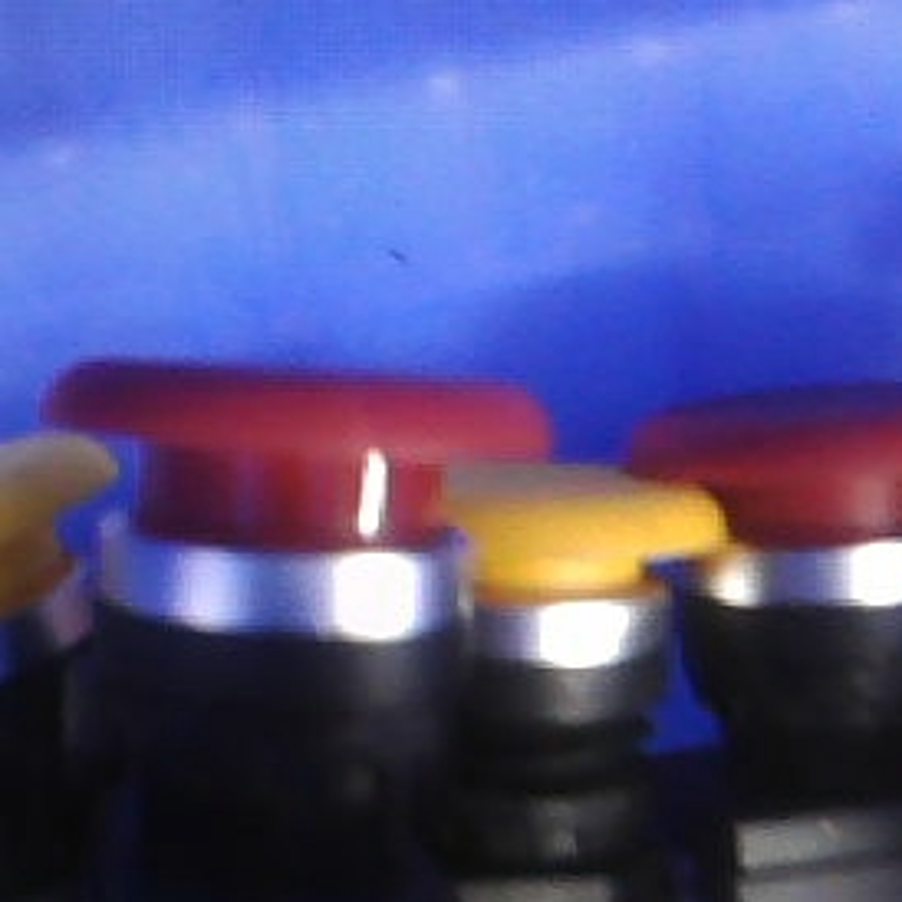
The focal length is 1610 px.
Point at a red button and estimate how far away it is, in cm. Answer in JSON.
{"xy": [268, 459], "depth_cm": 11.8}
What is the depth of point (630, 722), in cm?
15.8
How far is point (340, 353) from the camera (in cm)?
17.7
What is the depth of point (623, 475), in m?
0.162
